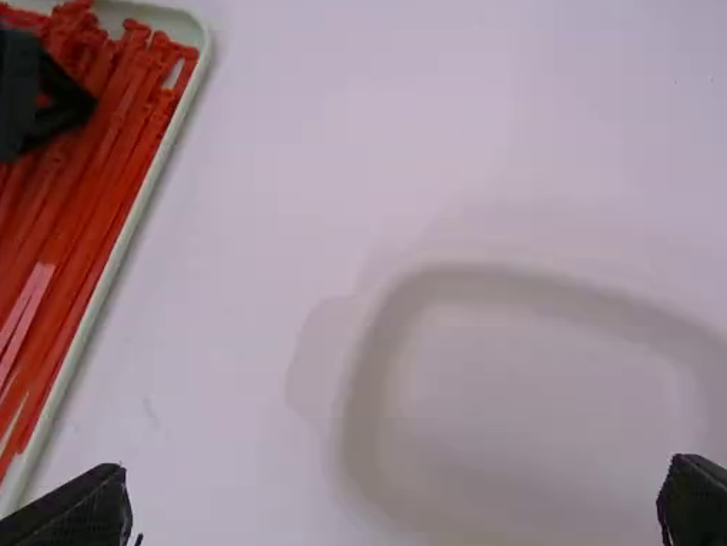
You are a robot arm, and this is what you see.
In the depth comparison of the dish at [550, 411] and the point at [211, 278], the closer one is the dish at [550, 411].
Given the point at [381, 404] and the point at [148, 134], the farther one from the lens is the point at [148, 134].
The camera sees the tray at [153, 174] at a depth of 34.7 cm.
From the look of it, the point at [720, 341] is 27.6 cm from the camera.
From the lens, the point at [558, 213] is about 31.6 cm away.
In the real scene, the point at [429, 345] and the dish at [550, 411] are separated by 7.1 cm, point to point.
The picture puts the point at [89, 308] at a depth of 32.3 cm.
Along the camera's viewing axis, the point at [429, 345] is 29.8 cm out.
